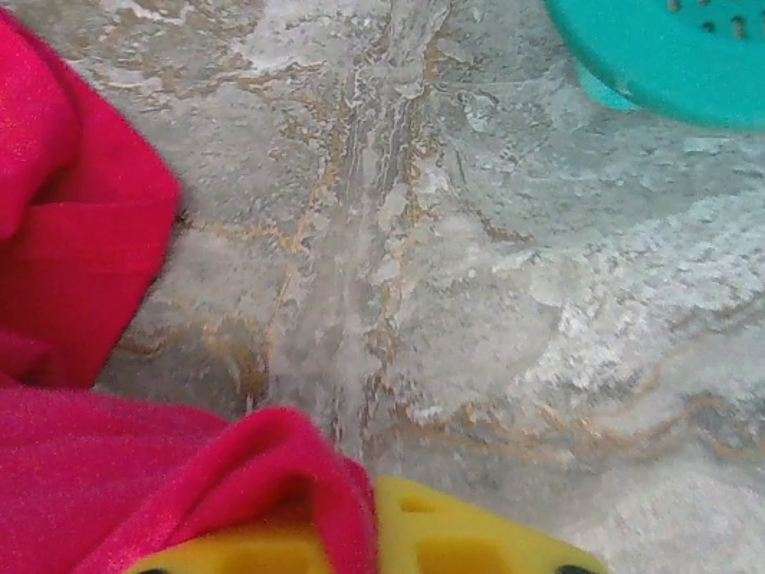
the teal basket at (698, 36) from gripper fingertips (inches):
3.5
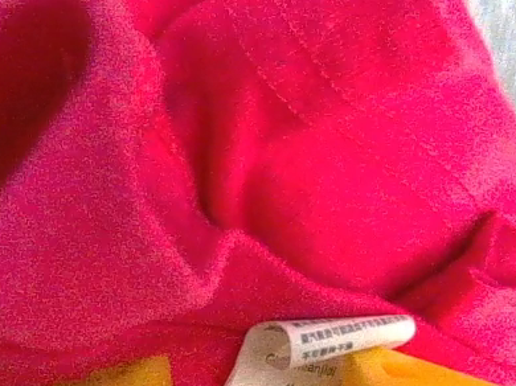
the red cloth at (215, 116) from gripper fingertips (inches):
1.8
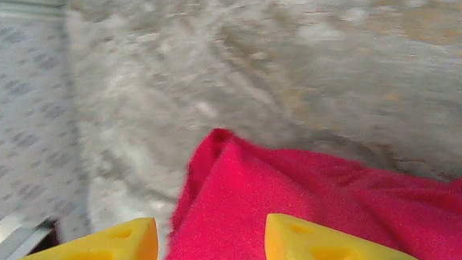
the red cloth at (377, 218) from gripper fingertips (inches):
4.4
